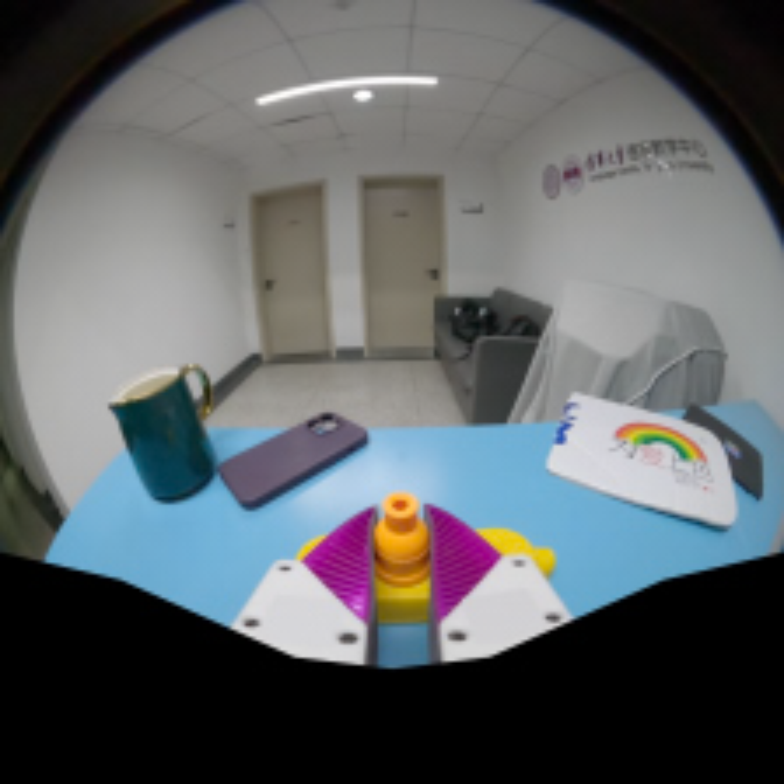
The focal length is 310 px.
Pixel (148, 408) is 10.1 centimetres above the table.
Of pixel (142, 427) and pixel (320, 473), pixel (320, 473) is lower.
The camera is 19.6 centimetres above the table.
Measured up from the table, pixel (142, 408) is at 10.3 centimetres.
